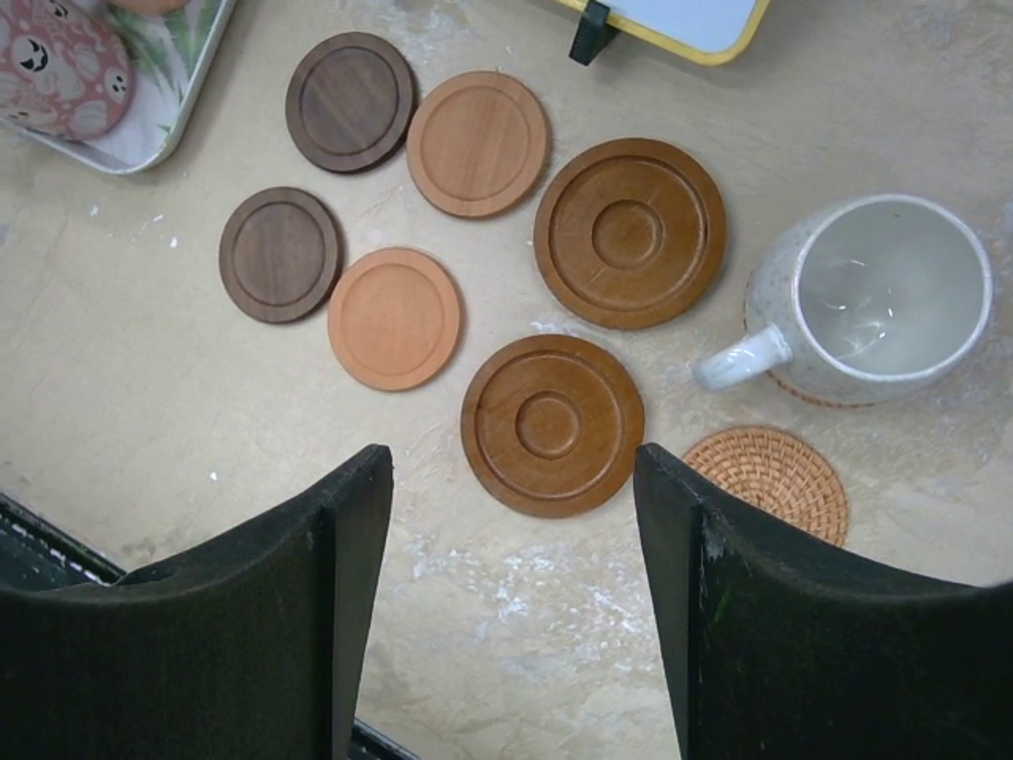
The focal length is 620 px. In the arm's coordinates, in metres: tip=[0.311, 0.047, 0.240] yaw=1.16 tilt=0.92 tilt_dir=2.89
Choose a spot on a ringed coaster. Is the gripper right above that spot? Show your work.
Ringed coaster: at (551, 425)
Where the gripper would land: (594, 418)
Gap right in the image ~ -0.025 m
Gap up in the image ~ -0.004 m
Image right, in the arm's axes = (cos(yaw), sin(yaw)) = (cos(1.16), sin(1.16)) = (0.399, 0.917)
Image up, in the arm's axes = (-sin(yaw), cos(yaw)) = (-0.917, 0.399)
Move = gap right * image right + gap up * image up = -0.025 * (0.399, 0.917) + (-0.004) * (-0.917, 0.399) = (-0.006, -0.025) m
Target = tip + move = (0.311, 0.047) + (-0.006, -0.025) = (0.305, 0.022) m
Length of the move = sqrt((-0.006)**2 + (-0.025)**2) = 0.026 m
Lined up (within 0.02 m)? 0.026 >= 0.02, so no
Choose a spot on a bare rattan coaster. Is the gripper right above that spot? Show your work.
Bare rattan coaster: at (777, 478)
Where the gripper would land: (594, 418)
Gap right in the image ~ 0.102 m
Gap up in the image ~ -0.034 m
Image right, in the arm's axes = (cos(yaw), sin(yaw)) = (cos(1.16), sin(1.16)) = (0.399, 0.917)
Image up, in the arm's axes = (-sin(yaw), cos(yaw)) = (-0.917, 0.399)
Move = gap right * image right + gap up * image up = 0.102 * (0.399, 0.917) + (-0.034) * (-0.917, 0.399) = (0.072, 0.080) m
Target = tip + move = (0.311, 0.047) + (0.072, 0.080) = (0.383, 0.127) m
Length of the move = sqrt(0.072**2 + 0.080**2) = 0.108 m
Lined up (within 0.02 m)? 0.108 >= 0.02, so no
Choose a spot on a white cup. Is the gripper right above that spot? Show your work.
White cup: at (887, 293)
Where the gripper would land: (594, 418)
Gap right in the image ~ 0.155 m
Gap up in the image ~ 0.065 m
Image right, in the arm's axes = (cos(yaw), sin(yaw)) = (cos(1.16), sin(1.16)) = (0.399, 0.917)
Image up, in the arm's axes = (-sin(yaw), cos(yaw)) = (-0.917, 0.399)
Move = gap right * image right + gap up * image up = 0.155 * (0.399, 0.917) + 0.065 * (-0.917, 0.399) = (0.002, 0.168) m
Target = tip + move = (0.311, 0.047) + (0.002, 0.168) = (0.313, 0.215) m
Length of the move = sqrt(0.002**2 + 0.168**2) = 0.168 m
Lined up (within 0.02 m)? 0.168 >= 0.02, so no
